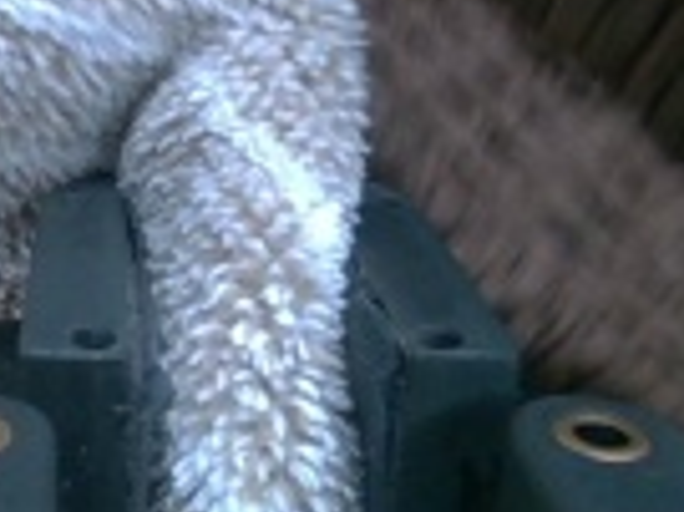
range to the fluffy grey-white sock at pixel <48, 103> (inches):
3.6
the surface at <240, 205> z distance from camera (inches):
3.5
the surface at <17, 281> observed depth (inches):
3.9
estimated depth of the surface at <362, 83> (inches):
3.8
